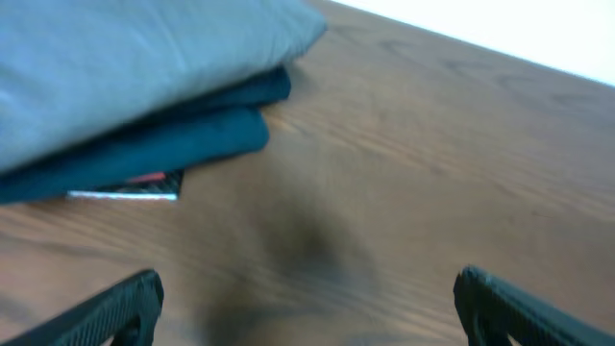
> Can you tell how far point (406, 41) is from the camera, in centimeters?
It's about 53.0 cm away.
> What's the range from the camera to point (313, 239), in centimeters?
28.7 cm from the camera.
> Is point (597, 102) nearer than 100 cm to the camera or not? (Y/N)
Y
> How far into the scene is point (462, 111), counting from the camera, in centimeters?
About 44.6 cm from the camera.
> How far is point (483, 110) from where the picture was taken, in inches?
About 18.0 in from the camera.
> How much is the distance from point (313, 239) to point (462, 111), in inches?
12.1 in
